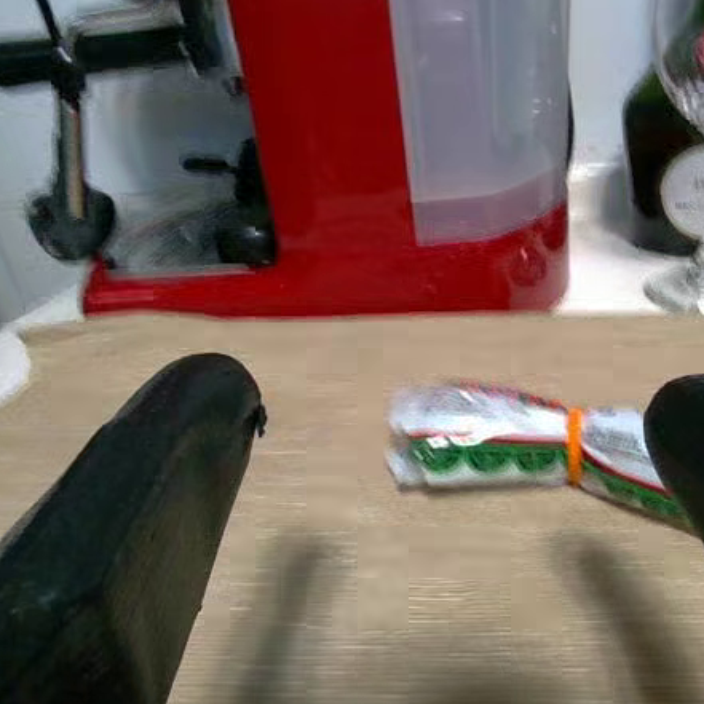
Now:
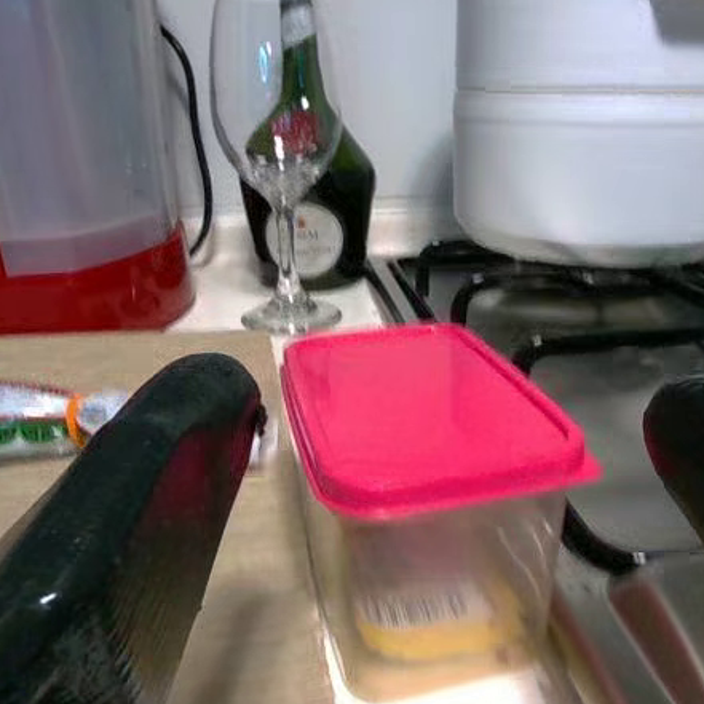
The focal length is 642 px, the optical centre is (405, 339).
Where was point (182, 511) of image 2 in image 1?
on the gripper
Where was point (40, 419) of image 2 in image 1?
[535, 441]
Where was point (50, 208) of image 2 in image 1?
[467, 162]
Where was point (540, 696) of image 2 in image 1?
out of view
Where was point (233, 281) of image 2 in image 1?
[599, 243]
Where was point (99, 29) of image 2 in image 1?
out of view
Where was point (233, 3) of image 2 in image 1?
out of view
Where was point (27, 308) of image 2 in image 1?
[433, 282]
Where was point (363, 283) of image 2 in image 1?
out of view
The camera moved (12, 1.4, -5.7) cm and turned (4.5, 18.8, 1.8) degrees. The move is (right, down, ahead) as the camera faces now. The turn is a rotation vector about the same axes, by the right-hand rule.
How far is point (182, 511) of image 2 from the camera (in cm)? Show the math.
In image 1: it moves with the camera, so can't triangulate
Depth ≈ 7.1 cm
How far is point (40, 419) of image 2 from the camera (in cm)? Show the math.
In image 1: (535, 441)
Lens distortion: small
With the camera's turn undone = (535, 441) rotated by (-4.5, -18.8, -1.8) degrees = (326, 491)
Parallax in x = 326 − 40 = 286 px
Pixels from centre = 326 − 405 = -79 px
Depth = (focal length × move right − pixels from centre × move ahead) ÷ parallax = (642 × 12 − (-79) × (-5.7)) ÷ 286 = (7704 − 450.3) ÷ 286 = 7253.7 ÷ 286 = 25.4 cm
